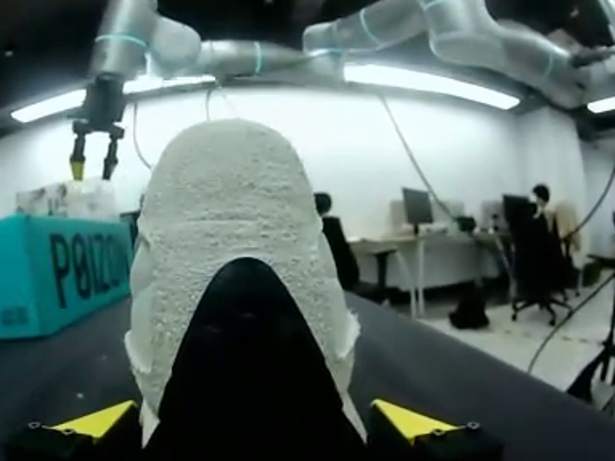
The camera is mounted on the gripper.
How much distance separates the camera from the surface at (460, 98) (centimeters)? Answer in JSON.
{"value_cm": 404.0}
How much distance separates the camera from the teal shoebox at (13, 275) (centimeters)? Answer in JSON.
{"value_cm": 29.7}
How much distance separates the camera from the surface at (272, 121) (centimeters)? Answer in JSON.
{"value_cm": 342.5}
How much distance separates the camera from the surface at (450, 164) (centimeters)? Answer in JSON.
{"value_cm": 387.3}
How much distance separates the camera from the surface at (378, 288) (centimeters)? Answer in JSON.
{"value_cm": 226.4}
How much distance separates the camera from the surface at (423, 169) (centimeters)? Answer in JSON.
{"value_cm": 376.5}
